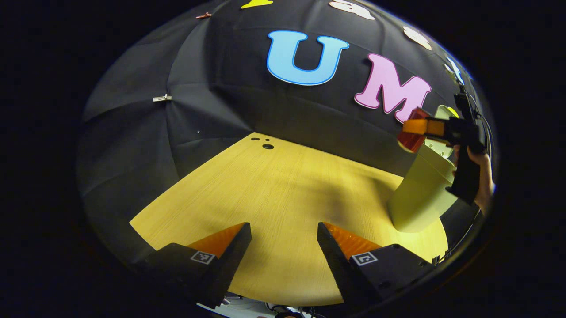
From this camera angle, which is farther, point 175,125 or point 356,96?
point 175,125

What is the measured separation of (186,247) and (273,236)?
0.231 metres

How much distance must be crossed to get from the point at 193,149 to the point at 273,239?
64.1 cm

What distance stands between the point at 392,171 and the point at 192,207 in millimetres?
914

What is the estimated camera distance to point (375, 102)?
0.444 meters

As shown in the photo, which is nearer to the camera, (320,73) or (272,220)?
(272,220)

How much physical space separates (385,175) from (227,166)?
2.583 feet

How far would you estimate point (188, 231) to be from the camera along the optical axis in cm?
21.9

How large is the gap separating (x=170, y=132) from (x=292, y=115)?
59.8cm

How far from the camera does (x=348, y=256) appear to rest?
74mm

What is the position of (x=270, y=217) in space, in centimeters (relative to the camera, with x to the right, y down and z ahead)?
(-2.9, 14.5, 31.6)

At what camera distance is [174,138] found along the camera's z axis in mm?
535

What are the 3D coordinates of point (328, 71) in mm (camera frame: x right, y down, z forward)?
(179, -411, 425)

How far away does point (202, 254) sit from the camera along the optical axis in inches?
2.63

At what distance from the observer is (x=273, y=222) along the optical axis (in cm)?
30.3

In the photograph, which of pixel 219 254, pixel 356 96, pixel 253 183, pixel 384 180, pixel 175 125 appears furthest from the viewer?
pixel 384 180

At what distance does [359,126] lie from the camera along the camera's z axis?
53.9 cm

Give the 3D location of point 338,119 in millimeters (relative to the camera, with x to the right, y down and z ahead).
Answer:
(240, -218, 550)

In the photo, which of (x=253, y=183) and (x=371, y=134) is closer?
(x=253, y=183)

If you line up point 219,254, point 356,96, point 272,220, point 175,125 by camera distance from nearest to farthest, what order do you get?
point 219,254, point 272,220, point 356,96, point 175,125

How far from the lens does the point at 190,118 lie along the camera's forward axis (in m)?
0.554

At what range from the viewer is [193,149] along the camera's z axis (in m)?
0.632

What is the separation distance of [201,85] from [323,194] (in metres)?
0.757
